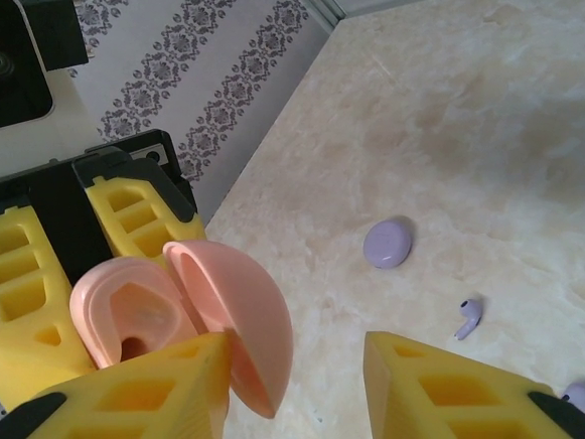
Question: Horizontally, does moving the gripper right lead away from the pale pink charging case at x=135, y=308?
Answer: Yes.

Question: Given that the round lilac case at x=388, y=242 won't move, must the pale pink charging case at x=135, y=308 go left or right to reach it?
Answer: Right.

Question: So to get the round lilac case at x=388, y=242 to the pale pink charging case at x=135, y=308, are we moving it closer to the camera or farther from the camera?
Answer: Closer.

